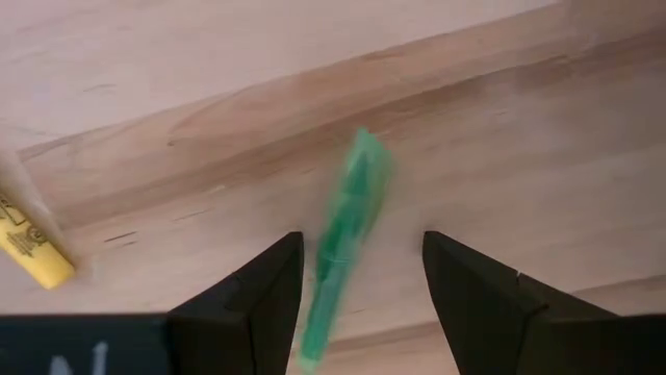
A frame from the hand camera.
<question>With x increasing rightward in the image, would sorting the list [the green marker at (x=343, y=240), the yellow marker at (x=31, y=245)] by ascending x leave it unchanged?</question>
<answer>no</answer>
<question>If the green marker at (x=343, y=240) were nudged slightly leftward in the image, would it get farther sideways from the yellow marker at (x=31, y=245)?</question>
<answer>no</answer>
